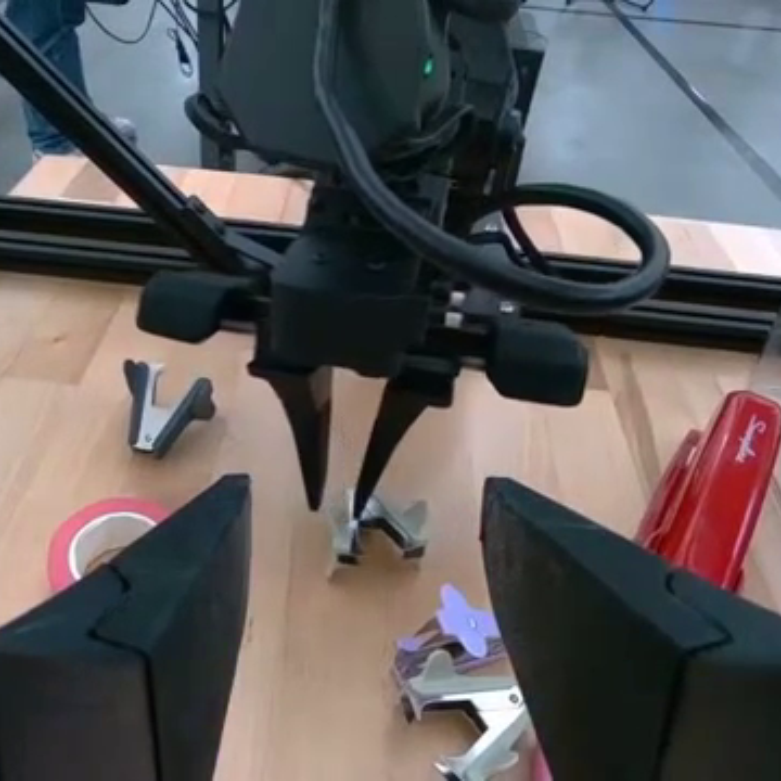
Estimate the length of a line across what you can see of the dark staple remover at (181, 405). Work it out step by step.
Actual size ~ 4.5 cm
Opposite edges: (131, 409), (213, 404)
Apparent size = sqrt((213 - 131)**2 + (409 - 404)**2) = 82 px
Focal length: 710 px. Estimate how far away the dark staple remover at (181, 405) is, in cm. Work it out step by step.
Depth = focal length * actual size / apparent size = 710 * 4.5 / 82 = 39.0 cm
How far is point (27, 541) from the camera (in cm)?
33.9
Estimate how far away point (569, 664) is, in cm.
7.8
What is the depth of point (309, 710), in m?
0.287
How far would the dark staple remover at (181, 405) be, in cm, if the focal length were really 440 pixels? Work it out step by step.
Depth = focal length * actual size / apparent size = 440 * 4.5 / 82 = 24.1 cm
